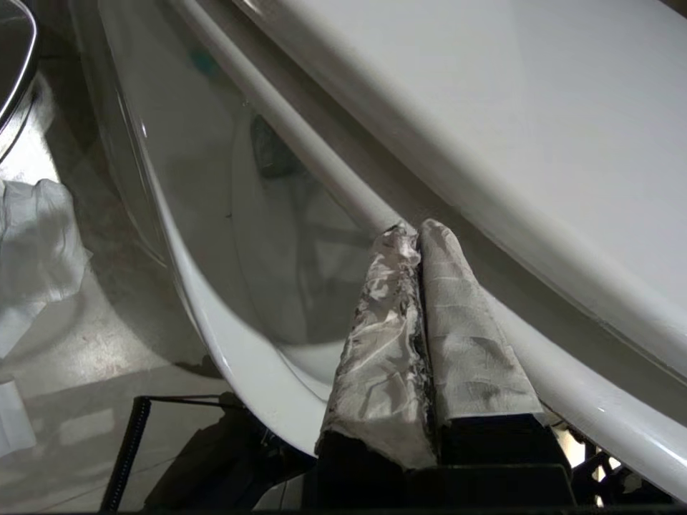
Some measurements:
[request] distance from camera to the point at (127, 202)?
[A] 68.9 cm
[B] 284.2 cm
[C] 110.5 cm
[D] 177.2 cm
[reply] [A]
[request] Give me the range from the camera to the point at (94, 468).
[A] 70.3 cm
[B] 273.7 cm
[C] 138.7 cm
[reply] [A]
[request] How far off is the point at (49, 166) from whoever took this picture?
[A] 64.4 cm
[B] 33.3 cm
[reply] [A]
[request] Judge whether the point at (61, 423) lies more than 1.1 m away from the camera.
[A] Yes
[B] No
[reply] [B]
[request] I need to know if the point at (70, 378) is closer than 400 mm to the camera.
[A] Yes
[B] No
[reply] [B]
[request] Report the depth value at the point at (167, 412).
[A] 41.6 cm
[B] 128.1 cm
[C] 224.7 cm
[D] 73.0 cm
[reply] [D]
